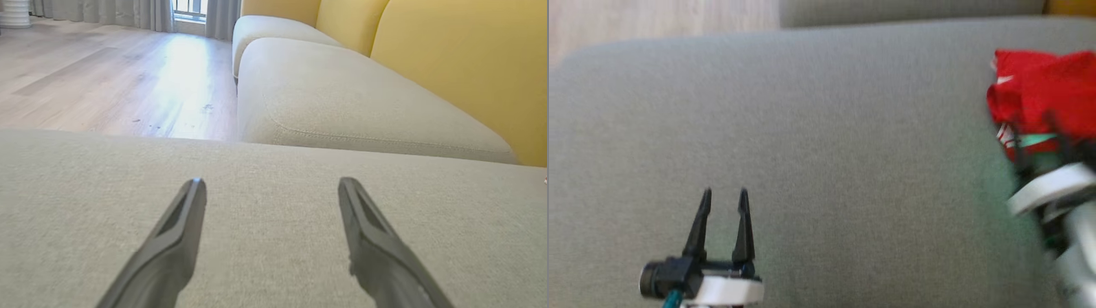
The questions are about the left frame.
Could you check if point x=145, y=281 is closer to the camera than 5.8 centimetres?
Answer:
no
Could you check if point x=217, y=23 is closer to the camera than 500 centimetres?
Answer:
yes
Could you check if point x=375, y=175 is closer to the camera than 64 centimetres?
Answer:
yes
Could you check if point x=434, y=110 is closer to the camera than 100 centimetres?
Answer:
yes
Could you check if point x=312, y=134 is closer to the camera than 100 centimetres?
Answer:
yes
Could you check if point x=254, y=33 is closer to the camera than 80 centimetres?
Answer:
no
